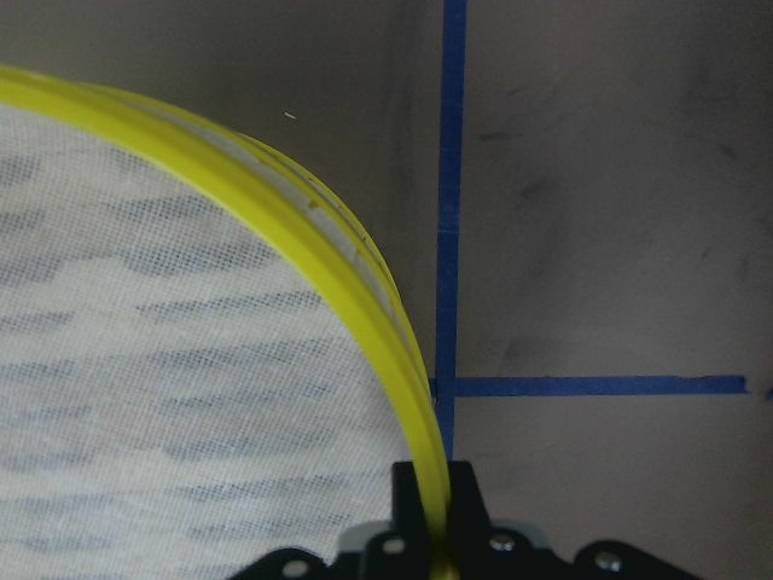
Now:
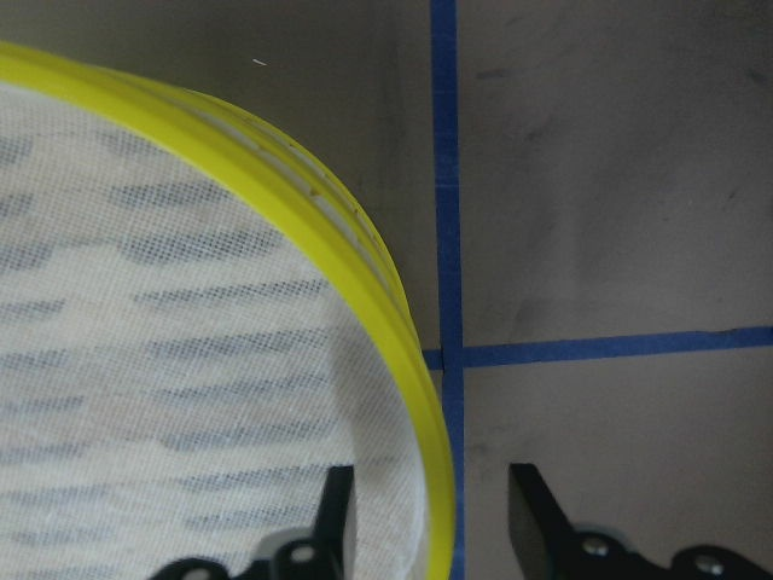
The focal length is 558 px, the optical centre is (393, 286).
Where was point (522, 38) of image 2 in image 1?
[520, 107]
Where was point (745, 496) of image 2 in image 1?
[717, 537]
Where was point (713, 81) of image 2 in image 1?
[688, 153]
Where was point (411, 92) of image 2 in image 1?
[420, 148]
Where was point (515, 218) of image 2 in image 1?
[507, 263]
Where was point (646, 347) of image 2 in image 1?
[625, 388]
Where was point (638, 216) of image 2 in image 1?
[619, 268]
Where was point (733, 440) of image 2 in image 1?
[705, 482]
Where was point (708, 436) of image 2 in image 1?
[681, 477]
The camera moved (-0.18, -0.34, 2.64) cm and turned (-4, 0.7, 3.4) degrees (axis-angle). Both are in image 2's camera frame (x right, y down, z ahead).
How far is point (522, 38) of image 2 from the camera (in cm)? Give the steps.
In image 1: (520, 107)
Lens distortion: small
Without the rotation = (520, 107) rotated by (4, -0.7, -3.4) degrees = (504, 56)
Parallax in x = 504 - 522 = -18 px
Pixels from centre = 504 - 393 = 111 px
Depth = (focal length * move right - pixels from centre * move ahead) / parallax = (558 * (-0.18) - 111 * 2.64) / (-18) = (-100.44 - 293.04) / (-18) = -393.48 / (-18) = 21.9 cm
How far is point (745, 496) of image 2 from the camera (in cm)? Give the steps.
In image 1: (717, 537)
Lens distortion: small
Without the rotation = (717, 537) rotated by (4, -0.7, -3.4) degrees = (712, 471)
Parallax in x = 712 - 745 = -33 px
Pixels from centre = 712 - 393 = 319 px
Depth = (focal length * move right - pixels from centre * move ahead) / parallax = (558 * (-0.18) - 319 * 2.64) / (-33) = (-100.44 - 842.16) / (-33) = -942.6 / (-33) = 28.6 cm
